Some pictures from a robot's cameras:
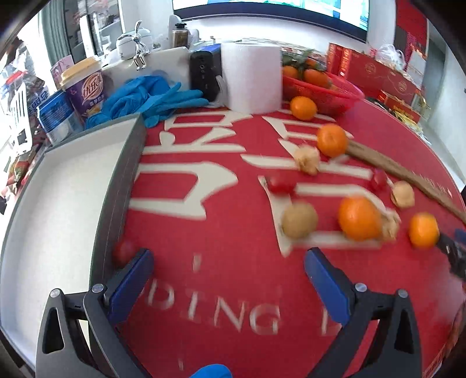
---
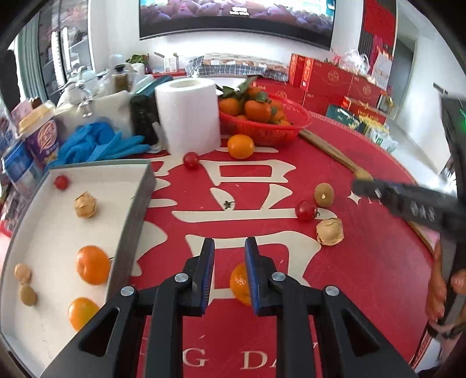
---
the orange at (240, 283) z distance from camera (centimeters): 11.1
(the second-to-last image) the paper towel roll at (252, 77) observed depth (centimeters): 18.4
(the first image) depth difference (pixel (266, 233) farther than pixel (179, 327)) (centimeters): 3.8
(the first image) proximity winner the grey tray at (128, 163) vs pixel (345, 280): pixel (345, 280)
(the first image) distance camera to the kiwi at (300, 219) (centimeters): 10.6
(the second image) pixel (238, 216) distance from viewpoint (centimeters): 18.5
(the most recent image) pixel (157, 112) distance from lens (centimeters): 22.6
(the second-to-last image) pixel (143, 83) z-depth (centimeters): 20.7
